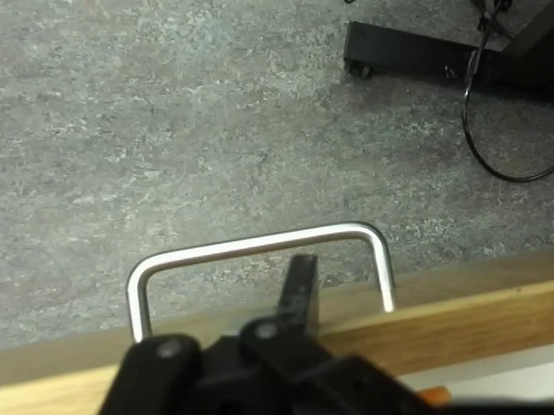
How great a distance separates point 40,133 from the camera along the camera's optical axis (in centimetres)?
99.9

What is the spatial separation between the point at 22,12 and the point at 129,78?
0.696 feet

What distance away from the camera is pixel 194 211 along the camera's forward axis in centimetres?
97.5

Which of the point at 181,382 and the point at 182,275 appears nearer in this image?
the point at 181,382

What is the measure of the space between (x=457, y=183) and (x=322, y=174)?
0.787 ft

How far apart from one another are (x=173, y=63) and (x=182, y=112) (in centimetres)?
8.6

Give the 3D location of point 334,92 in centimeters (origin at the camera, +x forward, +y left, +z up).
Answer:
(97.5, -10.2, 20.4)

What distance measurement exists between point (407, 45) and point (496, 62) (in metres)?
0.151

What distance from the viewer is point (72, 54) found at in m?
1.007

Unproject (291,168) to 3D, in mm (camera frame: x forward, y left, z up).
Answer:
(971, -27, 69)

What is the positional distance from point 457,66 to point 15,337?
2.785 feet

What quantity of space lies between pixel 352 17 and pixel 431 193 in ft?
1.135

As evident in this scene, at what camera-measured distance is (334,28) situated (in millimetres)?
984

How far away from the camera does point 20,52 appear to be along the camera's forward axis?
3.319 feet

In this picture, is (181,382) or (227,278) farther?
(227,278)

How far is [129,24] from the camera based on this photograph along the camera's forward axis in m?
1.005

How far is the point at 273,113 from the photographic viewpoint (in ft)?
3.212

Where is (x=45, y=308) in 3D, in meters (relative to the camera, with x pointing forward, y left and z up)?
(0.974, 0.372, -0.165)

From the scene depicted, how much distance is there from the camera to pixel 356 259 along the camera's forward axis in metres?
0.953

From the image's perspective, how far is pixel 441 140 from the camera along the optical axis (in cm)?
95.8
